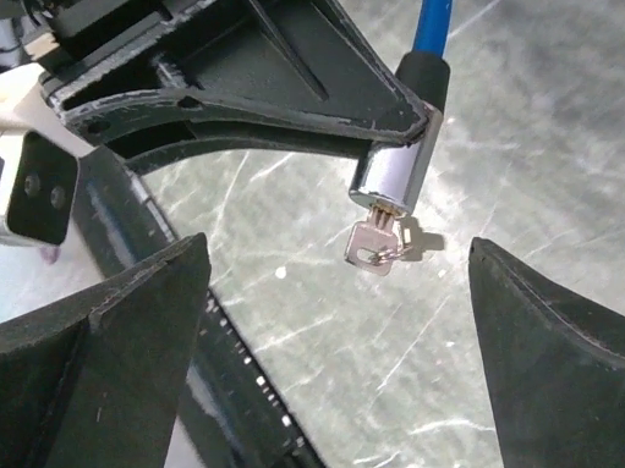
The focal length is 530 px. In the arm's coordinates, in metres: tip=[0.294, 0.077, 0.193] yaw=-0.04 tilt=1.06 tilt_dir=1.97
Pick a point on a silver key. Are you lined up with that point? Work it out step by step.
Silver key: at (378, 249)
Going straight down, the gripper lands at: (548, 228)
Gap right in the picture ≈ -0.014 m
Gap up in the picture ≈ -0.004 m
Picture right, in the arm's axes = (cos(yaw), sin(yaw)) = (cos(-0.04), sin(-0.04)) = (0.999, -0.040)
Picture up, in the arm's axes = (-sin(yaw), cos(yaw)) = (0.040, 0.999)
Move = gap right * picture right + gap up * picture up = -0.014 * (0.999, -0.040) + (-0.004) * (0.040, 0.999) = (-0.014, -0.003) m
Target = tip + move = (0.294, 0.077) + (-0.014, -0.003) = (0.280, 0.074) m
Distance to move = sqrt((-0.014)^2 + (-0.003)^2) = 0.014 m
Lined up (within 0.02 m)? 0.014 < 0.02, so yes
